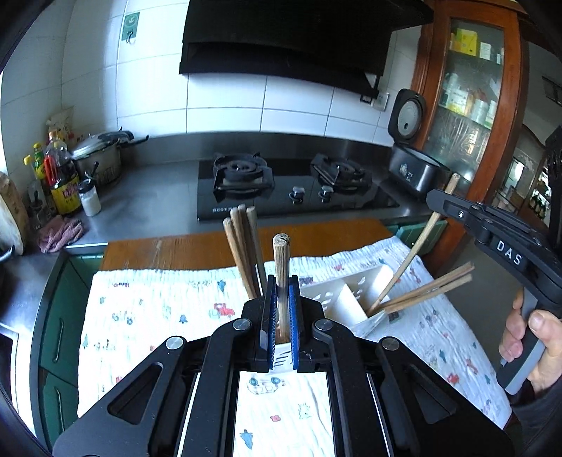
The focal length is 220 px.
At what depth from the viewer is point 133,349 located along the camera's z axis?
9.59 inches

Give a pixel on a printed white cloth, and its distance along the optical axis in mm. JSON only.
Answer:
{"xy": [147, 309], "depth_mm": 308}

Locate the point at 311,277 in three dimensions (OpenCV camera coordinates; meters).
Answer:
(0.056, 0.101, 0.426)

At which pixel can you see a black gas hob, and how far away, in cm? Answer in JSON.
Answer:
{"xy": [295, 190], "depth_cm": 68.3}

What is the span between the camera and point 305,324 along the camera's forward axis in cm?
8.3

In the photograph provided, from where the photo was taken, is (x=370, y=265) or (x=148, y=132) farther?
(x=148, y=132)

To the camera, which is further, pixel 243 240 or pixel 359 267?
pixel 359 267

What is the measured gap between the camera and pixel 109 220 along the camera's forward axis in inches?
18.90

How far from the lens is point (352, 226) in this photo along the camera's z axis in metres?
0.607

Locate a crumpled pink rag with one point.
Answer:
[59, 233]

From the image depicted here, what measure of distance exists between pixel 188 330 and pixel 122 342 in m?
0.125

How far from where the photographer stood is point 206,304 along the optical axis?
13.52 inches

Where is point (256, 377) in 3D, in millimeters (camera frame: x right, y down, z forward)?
(-39, 217, 257)

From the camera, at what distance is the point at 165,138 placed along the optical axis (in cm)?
75.4

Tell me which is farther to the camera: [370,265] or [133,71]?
[133,71]

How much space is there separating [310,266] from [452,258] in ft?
3.404

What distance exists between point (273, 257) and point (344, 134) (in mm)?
857

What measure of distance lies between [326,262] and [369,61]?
91.8 centimetres

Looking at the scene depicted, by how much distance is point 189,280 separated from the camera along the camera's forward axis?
0.378 meters

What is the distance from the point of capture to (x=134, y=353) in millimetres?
239
